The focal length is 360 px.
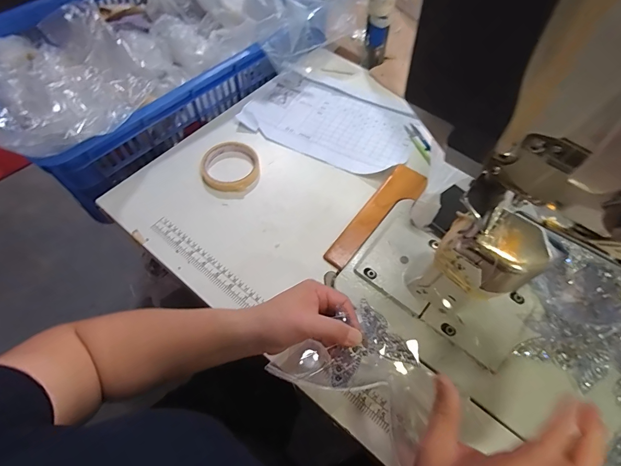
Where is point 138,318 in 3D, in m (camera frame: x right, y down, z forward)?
(-0.180, 0.090, 0.373)

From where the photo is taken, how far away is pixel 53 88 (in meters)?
0.46

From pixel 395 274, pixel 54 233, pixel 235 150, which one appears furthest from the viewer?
pixel 54 233

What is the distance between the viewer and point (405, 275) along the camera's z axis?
45.6cm

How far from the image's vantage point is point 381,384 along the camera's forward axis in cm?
40.5

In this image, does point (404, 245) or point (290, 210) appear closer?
point (404, 245)

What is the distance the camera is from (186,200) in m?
0.53

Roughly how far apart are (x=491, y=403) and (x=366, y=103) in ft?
1.67

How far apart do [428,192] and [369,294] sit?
0.15 m

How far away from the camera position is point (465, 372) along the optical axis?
1.354 ft

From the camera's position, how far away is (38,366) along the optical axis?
307 mm

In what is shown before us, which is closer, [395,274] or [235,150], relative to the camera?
[395,274]

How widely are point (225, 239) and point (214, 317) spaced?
169mm

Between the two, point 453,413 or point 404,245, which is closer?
point 453,413

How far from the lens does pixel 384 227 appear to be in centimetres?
49.1

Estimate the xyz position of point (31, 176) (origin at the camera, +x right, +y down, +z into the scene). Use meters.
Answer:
(-1.142, -0.233, 1.461)

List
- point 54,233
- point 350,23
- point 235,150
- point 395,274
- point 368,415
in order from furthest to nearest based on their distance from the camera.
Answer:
point 54,233 > point 350,23 > point 235,150 > point 395,274 > point 368,415

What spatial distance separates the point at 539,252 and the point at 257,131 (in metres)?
0.46

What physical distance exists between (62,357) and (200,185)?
293 mm

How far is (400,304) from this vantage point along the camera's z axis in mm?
446

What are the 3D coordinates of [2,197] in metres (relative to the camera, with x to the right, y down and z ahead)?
(-1.232, -0.141, 1.426)

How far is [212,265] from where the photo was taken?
0.48 m

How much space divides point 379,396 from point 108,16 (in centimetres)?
84.4
